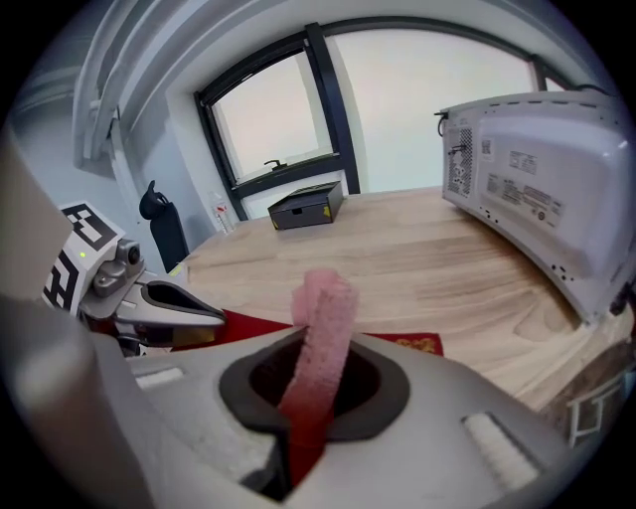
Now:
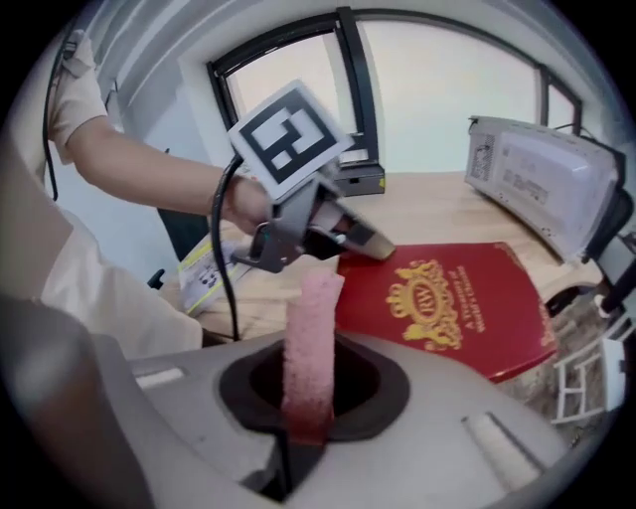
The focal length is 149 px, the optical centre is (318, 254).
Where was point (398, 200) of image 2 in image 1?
[341, 232]
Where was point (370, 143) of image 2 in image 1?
[347, 163]
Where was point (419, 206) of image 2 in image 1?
[360, 240]
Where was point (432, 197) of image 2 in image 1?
[387, 224]
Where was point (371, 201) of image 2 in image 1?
[310, 235]
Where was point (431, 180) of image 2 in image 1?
[402, 200]
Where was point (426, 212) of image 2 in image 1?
[363, 249]
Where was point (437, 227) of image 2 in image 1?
[362, 274]
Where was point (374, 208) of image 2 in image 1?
[305, 245]
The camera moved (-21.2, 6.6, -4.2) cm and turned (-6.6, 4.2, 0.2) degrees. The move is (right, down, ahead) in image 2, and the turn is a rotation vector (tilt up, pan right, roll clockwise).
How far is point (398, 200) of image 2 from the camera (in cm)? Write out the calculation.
Same point in image 1: (341, 232)
Lens distortion: too large to triangulate
Depth ≈ 40.4 cm
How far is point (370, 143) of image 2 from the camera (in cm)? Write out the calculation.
Same point in image 1: (347, 163)
Lens distortion: too large to triangulate
Depth ≈ 77.7 cm
